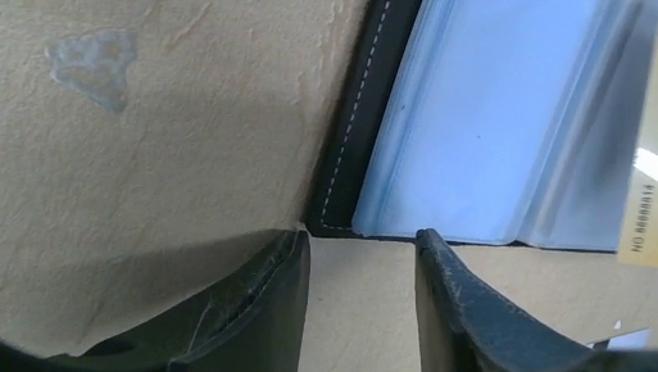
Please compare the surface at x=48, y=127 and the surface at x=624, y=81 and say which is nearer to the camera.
the surface at x=48, y=127
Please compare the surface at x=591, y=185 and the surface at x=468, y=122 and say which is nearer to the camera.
the surface at x=468, y=122
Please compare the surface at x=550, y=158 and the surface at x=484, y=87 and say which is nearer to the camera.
the surface at x=484, y=87
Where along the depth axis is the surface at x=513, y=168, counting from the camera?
0.172 meters
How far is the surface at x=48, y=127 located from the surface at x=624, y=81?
0.171 meters
